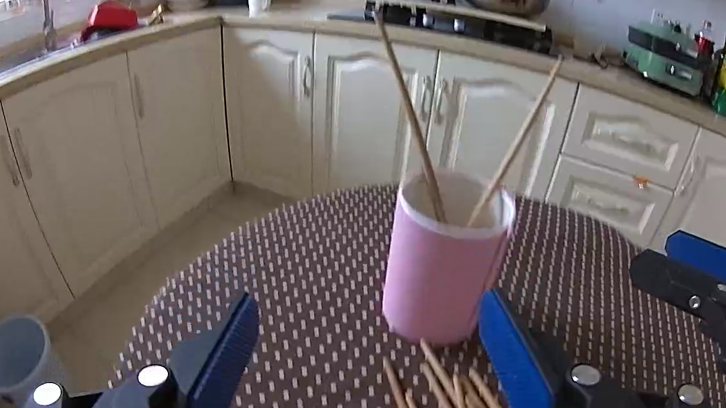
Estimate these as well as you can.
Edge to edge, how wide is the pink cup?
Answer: 0.076 meters
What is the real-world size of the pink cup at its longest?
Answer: 0.128 meters
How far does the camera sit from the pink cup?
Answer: 0.243 meters
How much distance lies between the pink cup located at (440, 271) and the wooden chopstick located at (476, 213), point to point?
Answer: 0.058 meters
